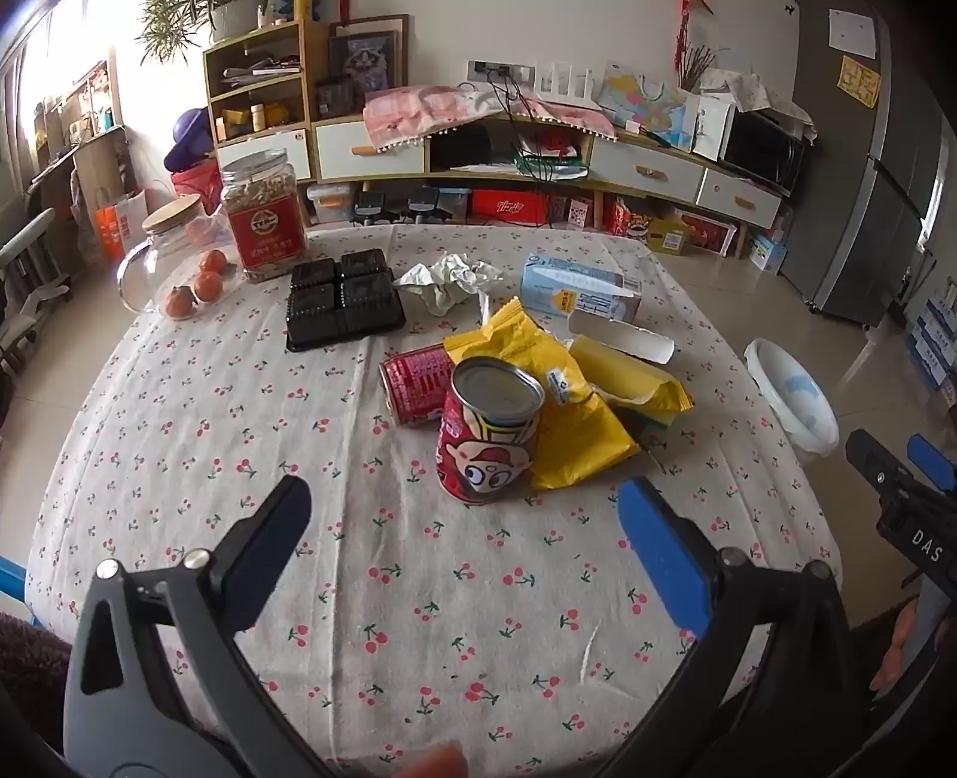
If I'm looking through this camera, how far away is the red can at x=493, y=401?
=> 18.4 cm
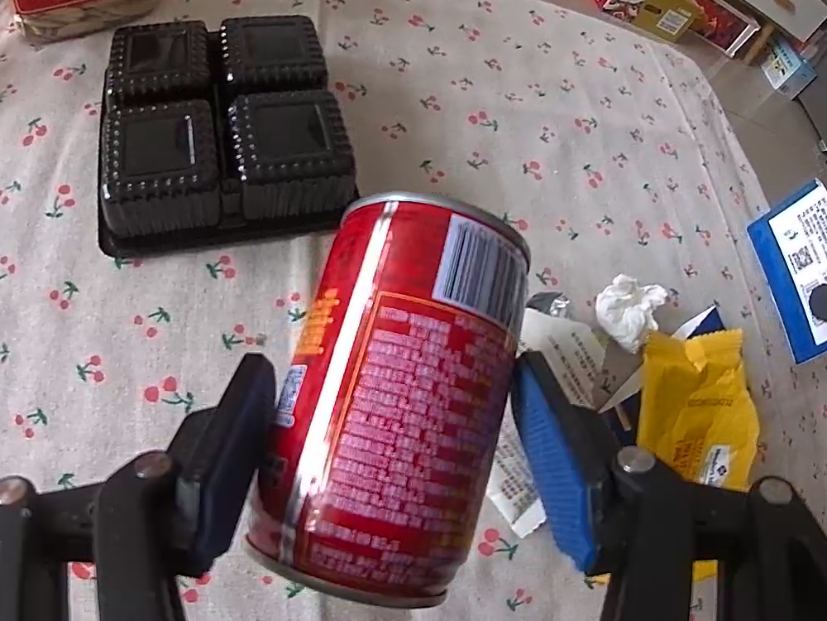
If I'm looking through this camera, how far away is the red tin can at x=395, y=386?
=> 9.0 cm
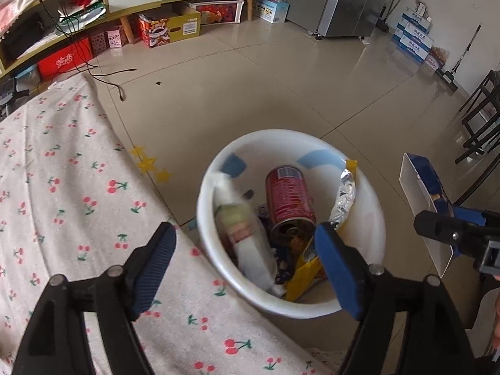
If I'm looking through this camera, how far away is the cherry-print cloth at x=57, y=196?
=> 13.7 cm
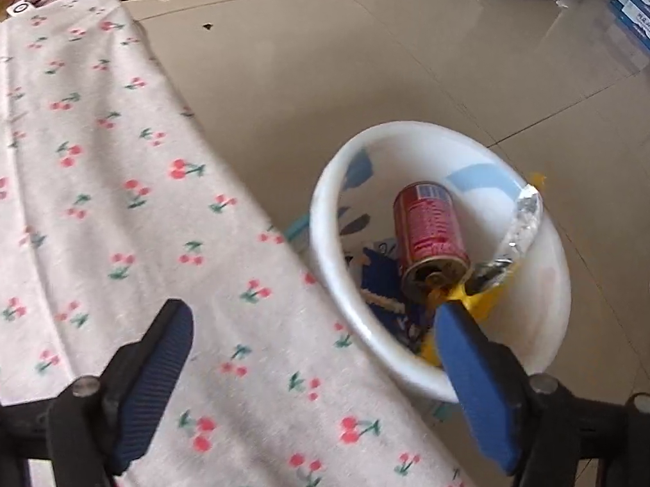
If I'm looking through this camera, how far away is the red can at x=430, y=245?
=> 25.1 cm
